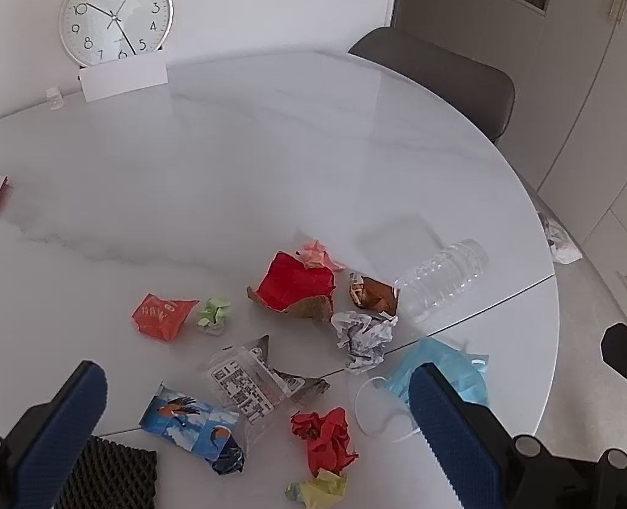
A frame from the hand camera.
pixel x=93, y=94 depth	668 mm
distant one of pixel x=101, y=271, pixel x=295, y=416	pixel x=101, y=271
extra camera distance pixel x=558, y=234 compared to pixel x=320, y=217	1105 mm
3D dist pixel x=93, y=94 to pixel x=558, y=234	1995 mm
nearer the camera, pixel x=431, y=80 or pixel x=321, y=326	pixel x=321, y=326
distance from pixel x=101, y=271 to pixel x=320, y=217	300 mm
